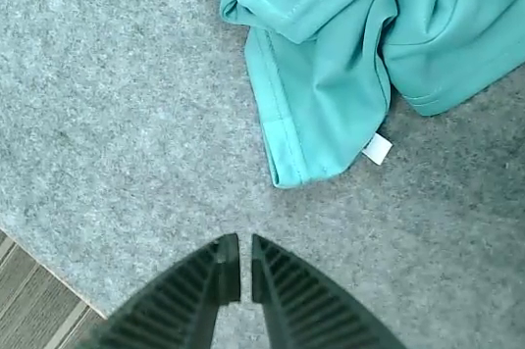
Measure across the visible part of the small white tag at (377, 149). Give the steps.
Actual span ≈ 1.4 cm
Opposite edges: (370, 159), (385, 139)
Apparent span = √((385 − 370)² + (159 − 139)²) = 25 px
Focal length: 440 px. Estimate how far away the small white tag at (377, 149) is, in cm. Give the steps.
Depth = focal length × actual span ÷ apparent span = 440 × 1.4 ÷ 25 = 24.6 cm
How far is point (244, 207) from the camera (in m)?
0.270
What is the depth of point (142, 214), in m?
0.280
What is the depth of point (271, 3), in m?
0.221
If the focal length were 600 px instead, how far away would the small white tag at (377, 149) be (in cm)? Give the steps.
Depth = focal length × actual span ÷ apparent span = 600 × 1.4 ÷ 25 = 33.6 cm
